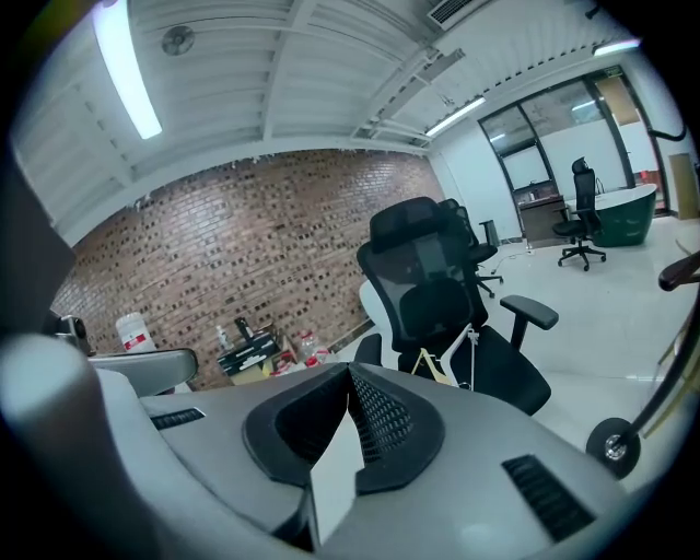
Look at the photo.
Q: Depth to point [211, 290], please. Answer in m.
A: It's 1.744 meters away.
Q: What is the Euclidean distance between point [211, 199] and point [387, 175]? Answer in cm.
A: ~353.8 centimeters
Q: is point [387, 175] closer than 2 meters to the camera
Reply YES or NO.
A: NO
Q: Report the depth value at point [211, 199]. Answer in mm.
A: It's about 1791 millimeters away.
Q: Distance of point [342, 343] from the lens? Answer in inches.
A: 97.3 inches or so.
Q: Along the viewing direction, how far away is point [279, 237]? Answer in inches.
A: Depth: 86.8 inches.
